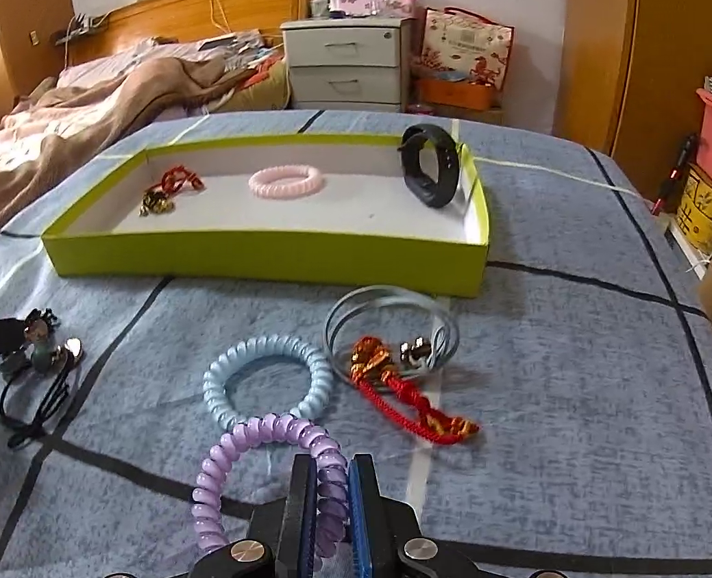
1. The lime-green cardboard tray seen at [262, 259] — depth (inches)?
Close to 8.5 in.
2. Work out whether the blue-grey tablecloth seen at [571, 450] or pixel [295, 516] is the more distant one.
The blue-grey tablecloth seen at [571, 450], by depth.
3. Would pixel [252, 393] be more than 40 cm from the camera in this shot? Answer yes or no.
no
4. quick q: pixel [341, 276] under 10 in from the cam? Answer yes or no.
yes
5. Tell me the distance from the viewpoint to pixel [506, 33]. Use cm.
I'd estimate 133.3 cm.
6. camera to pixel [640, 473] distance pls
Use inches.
5.2 in or so.
